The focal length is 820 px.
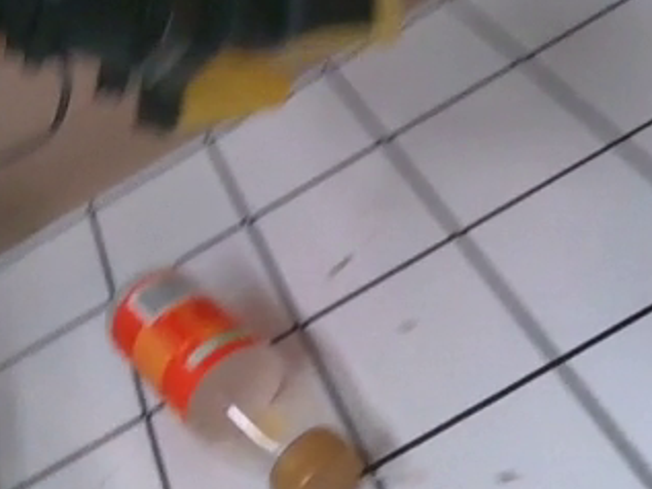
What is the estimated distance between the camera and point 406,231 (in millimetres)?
465

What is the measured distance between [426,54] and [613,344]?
0.866ft

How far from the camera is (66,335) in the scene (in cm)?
51.3

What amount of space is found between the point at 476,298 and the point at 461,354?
0.109ft

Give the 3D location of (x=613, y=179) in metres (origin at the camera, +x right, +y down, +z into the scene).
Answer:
(0.151, -0.033, 0.434)

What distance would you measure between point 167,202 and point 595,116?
0.926 feet

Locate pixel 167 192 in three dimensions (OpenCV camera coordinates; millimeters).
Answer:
(-111, -36, 571)

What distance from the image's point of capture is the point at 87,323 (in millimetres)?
515

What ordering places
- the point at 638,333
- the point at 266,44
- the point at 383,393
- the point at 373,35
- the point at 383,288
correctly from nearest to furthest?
the point at 266,44, the point at 373,35, the point at 638,333, the point at 383,393, the point at 383,288

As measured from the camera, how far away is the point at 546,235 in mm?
427

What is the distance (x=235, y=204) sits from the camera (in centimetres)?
53.5

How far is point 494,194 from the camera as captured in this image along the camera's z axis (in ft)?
1.501

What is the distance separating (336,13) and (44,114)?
395 millimetres

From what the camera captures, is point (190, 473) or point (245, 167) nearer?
point (190, 473)

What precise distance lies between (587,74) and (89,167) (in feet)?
1.229

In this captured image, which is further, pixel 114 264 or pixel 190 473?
pixel 114 264

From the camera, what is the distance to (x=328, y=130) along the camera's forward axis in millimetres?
548

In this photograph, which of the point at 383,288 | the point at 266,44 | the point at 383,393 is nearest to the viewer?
the point at 266,44

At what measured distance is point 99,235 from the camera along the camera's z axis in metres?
0.570

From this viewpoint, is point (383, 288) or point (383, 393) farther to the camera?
point (383, 288)

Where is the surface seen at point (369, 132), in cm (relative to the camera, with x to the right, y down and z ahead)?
(2.7, -7.1, 53.1)

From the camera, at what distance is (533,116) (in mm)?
486

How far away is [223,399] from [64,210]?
0.282 m
